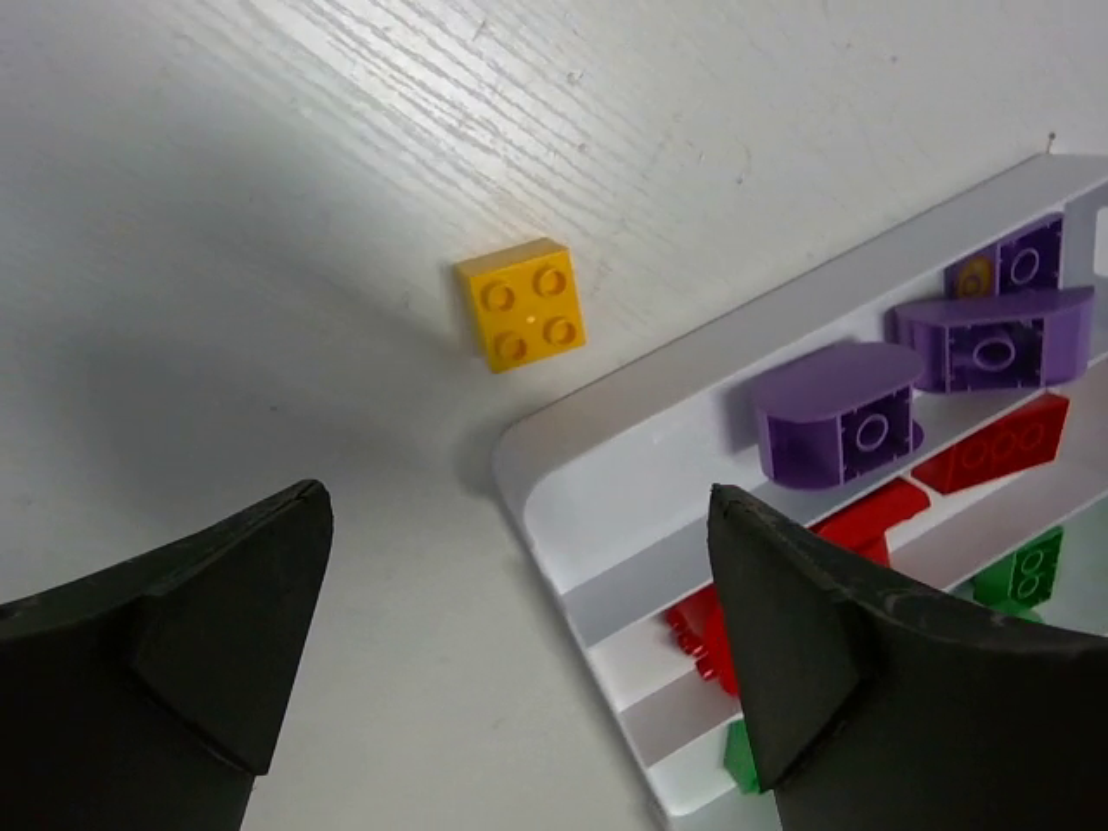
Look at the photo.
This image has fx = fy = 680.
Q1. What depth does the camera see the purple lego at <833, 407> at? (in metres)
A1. 0.23 m.

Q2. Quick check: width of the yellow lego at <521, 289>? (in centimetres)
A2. 3 cm.

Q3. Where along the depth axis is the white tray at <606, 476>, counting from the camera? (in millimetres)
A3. 259 mm.

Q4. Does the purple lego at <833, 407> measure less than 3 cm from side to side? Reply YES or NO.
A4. NO.

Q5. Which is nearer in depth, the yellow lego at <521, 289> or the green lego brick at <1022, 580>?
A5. The yellow lego.

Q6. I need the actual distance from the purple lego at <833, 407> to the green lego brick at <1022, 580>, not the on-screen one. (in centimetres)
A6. 20 cm.

